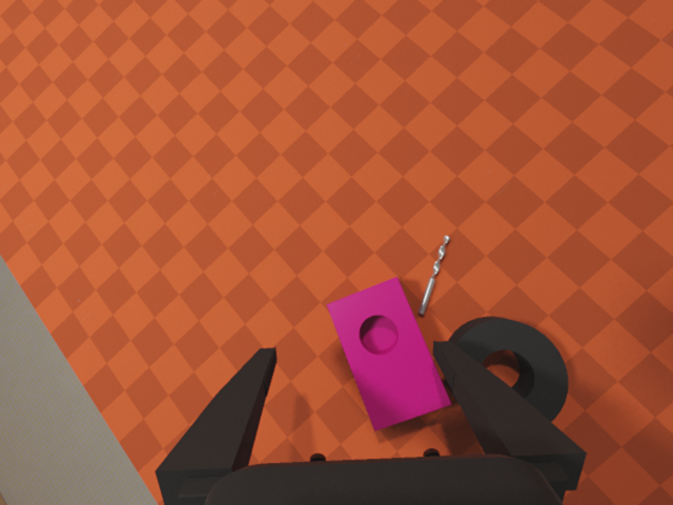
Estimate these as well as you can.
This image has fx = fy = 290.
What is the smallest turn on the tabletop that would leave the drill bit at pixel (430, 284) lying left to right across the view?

70 deg.

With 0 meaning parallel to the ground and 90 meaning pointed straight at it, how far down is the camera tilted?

80 deg.

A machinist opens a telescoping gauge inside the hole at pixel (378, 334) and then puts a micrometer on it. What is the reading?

2.6 cm.

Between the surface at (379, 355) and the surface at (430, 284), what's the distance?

6.3 cm.

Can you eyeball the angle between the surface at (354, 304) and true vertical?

90 deg.

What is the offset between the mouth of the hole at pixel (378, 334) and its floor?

1.3 cm.

